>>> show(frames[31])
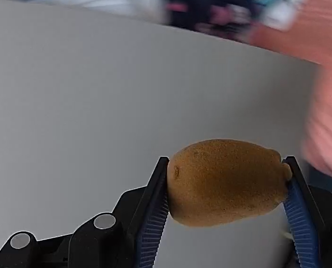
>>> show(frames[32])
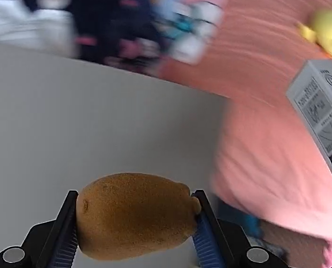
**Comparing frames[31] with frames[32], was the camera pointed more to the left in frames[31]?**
yes

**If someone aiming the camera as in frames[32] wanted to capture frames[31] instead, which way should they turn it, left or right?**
left

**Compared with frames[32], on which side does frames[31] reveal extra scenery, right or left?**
left

